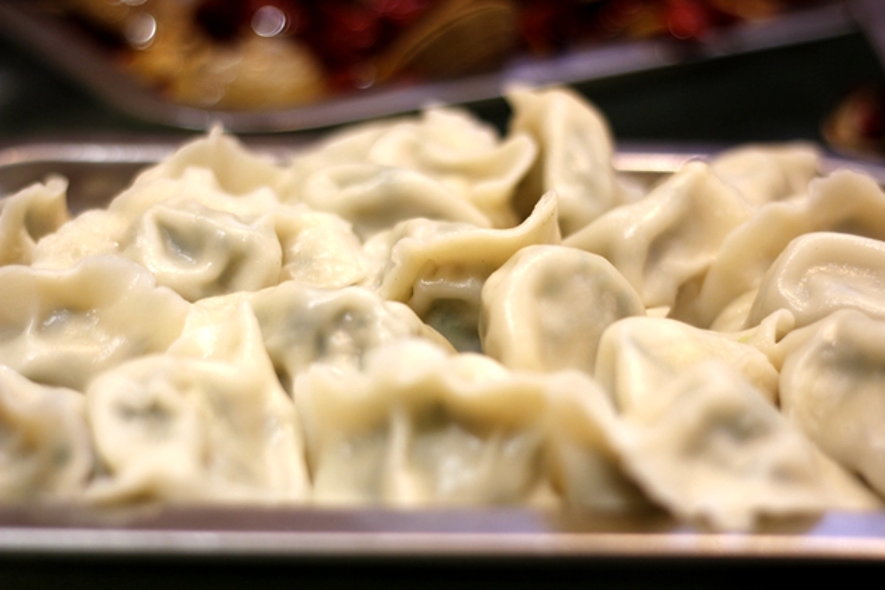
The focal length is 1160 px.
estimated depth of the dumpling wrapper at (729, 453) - 288 mm
